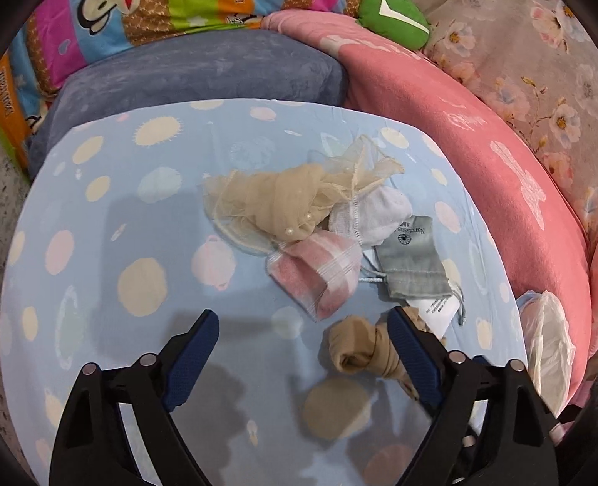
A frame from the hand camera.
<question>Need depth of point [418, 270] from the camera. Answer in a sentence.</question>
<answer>In this image, the depth of point [418, 270] is roughly 19.3 centimeters.</answer>
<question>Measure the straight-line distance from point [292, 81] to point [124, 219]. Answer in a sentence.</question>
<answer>A straight line from point [292, 81] to point [124, 219] would be 46.9 centimeters long.</answer>
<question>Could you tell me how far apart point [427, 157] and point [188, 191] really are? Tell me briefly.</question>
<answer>The straight-line distance between point [427, 157] and point [188, 191] is 34.6 centimeters.</answer>
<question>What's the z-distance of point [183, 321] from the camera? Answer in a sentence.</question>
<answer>Relative to the camera, point [183, 321] sits at a depth of 14.9 centimeters.</answer>
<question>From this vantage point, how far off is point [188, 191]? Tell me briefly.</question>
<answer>The depth at point [188, 191] is 20.0 centimeters.</answer>
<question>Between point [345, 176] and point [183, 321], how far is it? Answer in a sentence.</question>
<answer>The vector from point [183, 321] to point [345, 176] has a length of 15.9 centimeters.</answer>
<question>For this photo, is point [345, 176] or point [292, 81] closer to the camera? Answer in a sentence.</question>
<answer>Of point [345, 176] and point [292, 81], the camera is closer to point [345, 176].</answer>
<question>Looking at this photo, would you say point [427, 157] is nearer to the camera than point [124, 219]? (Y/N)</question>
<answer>N</answer>
